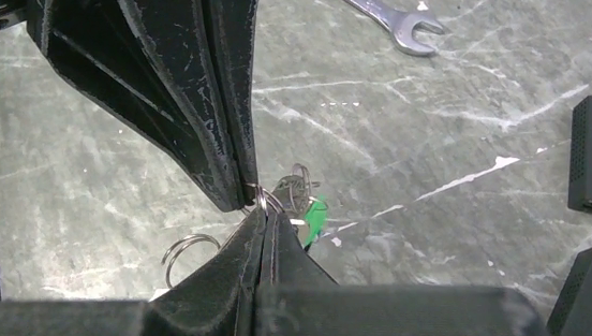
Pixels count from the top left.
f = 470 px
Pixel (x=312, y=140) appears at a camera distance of 41 cm.
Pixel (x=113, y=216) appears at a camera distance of 37 cm.
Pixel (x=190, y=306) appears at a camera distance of 7 cm.
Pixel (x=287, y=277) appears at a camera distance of 9 cm.
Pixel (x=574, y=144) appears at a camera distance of 41 cm.
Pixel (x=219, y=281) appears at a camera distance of 9 cm.
